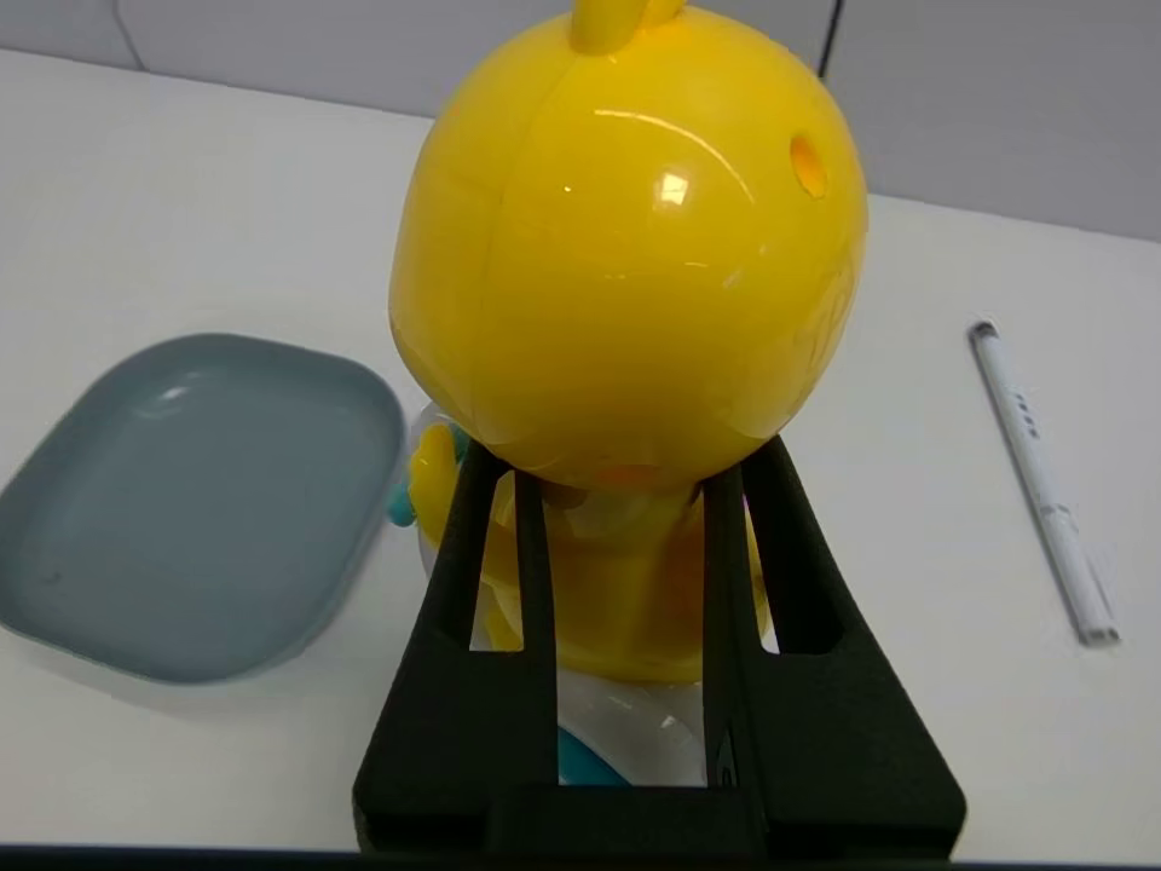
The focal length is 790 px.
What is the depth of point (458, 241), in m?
0.082
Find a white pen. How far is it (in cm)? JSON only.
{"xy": [1043, 483], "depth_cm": 28.9}
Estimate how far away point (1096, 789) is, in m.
0.231
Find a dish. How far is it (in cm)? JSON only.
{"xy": [188, 506], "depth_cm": 29.7}
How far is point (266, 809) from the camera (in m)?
0.235
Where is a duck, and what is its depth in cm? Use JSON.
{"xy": [627, 241], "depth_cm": 7.7}
